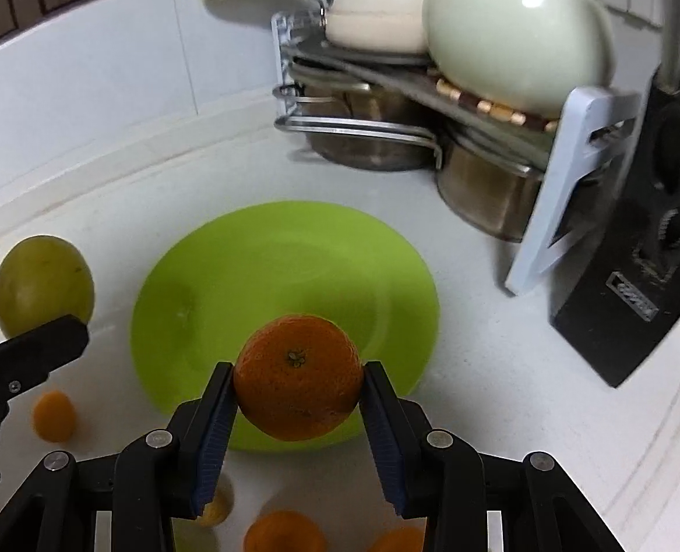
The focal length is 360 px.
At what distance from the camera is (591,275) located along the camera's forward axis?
8.11 inches

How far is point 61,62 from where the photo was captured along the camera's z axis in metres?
0.276

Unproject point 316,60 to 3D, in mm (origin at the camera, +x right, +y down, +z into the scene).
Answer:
(-20, -230, 336)

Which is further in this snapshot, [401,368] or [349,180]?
[349,180]

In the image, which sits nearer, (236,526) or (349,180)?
(236,526)

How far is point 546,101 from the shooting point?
0.187 metres

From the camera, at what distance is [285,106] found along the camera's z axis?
0.462 metres

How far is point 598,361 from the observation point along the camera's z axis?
213 millimetres

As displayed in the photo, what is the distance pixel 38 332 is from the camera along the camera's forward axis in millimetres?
88

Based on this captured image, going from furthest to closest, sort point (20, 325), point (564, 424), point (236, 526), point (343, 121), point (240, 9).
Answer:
point (240, 9)
point (343, 121)
point (564, 424)
point (236, 526)
point (20, 325)

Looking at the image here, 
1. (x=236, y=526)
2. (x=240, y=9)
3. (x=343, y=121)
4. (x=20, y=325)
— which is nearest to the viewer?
(x=20, y=325)

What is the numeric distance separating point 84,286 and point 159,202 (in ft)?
0.924

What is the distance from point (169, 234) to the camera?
32.4cm

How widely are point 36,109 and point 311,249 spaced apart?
39.5 centimetres

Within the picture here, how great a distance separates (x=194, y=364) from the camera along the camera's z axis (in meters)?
0.218

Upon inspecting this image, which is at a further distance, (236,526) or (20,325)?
(236,526)

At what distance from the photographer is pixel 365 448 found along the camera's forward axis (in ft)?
0.630

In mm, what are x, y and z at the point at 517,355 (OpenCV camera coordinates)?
(129, 56, 233)

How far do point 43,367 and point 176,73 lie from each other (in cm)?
42.6

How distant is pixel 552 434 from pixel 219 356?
0.230 meters

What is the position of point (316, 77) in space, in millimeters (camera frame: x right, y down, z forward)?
(-20, -202, 326)

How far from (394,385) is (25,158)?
504 millimetres

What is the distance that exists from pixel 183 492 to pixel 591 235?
415 millimetres
